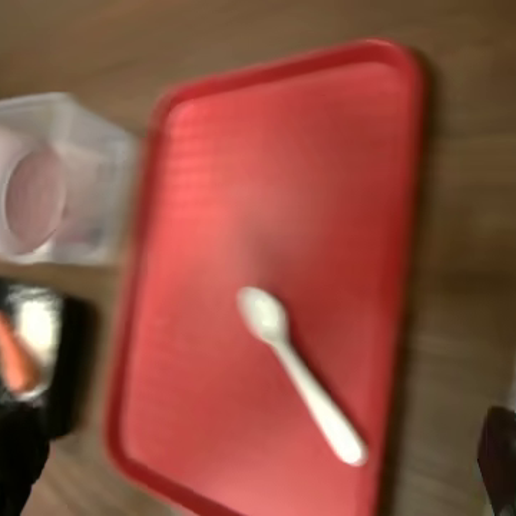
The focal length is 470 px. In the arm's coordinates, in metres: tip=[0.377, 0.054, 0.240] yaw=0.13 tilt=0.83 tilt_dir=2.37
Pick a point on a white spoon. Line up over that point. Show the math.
White spoon: at (260, 307)
Where the gripper would land: (478, 372)
Error right in the picture: about -0.166 m
Error up in the picture: about 0.049 m
Picture right, in the arm's axes = (cos(yaw), sin(yaw)) = (cos(0.13), sin(0.13)) = (0.992, 0.130)
Picture up, in the arm's axes = (-sin(yaw), cos(yaw)) = (-0.130, 0.992)
Move = error right * picture right + error up * picture up = -0.166 * (0.992, 0.130) + 0.049 * (-0.130, 0.992) = (-0.171, 0.027) m
New position = tip + move = (0.377, 0.054) + (-0.171, 0.027) = (0.206, 0.081) m
Length of the move = sqrt((-0.171)^2 + 0.027^2) = 0.173 m
Already lined up (within 0.02 m)? 0.173 >= 0.02, so no
